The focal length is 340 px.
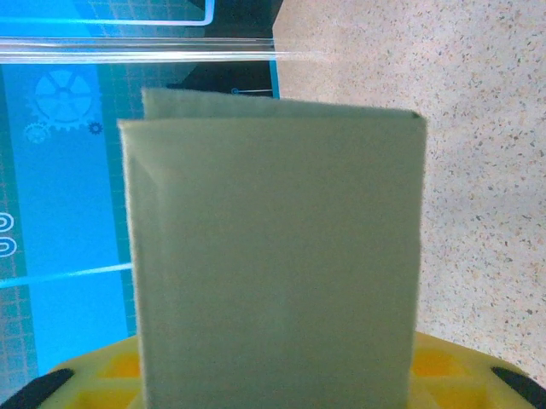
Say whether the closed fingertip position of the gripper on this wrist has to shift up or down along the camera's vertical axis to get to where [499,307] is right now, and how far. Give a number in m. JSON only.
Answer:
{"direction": "down", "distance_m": 0.042}

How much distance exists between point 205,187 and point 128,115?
833 mm

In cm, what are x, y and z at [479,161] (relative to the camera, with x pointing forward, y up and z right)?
(25.8, 3.6, 16.0)

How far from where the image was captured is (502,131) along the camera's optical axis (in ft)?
0.775

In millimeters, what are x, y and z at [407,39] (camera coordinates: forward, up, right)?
(324, 165, 130)

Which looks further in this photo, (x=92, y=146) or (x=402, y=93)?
(x=92, y=146)

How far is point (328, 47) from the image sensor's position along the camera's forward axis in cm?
49.5

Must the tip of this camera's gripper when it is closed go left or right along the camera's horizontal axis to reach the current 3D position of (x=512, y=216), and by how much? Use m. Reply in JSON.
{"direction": "right", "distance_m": 0.168}

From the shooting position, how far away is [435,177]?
30.8 cm

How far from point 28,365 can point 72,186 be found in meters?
0.398

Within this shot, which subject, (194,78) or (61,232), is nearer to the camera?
(61,232)

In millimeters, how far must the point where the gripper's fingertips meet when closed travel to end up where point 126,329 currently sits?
795

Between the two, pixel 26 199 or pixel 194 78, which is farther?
pixel 194 78

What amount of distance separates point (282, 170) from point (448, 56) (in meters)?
0.295

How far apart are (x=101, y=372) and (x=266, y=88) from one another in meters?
0.873

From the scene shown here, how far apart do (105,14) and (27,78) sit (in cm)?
23.9

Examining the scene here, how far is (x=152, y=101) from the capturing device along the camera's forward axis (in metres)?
0.048

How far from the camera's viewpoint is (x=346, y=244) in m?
0.052

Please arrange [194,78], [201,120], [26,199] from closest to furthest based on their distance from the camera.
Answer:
1. [201,120]
2. [26,199]
3. [194,78]

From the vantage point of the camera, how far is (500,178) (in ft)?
0.793

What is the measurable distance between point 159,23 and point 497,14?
0.679 m

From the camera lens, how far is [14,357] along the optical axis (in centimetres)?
70.9

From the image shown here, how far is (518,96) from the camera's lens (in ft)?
0.728

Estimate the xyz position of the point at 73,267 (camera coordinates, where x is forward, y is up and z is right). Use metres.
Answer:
(0.741, -0.134, -0.449)

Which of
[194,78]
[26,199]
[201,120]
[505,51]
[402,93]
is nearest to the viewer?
[201,120]

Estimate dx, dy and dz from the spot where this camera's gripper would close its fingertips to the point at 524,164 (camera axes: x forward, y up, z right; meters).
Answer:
(0.130, 0.064, 0.167)

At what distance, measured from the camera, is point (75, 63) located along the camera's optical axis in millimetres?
751
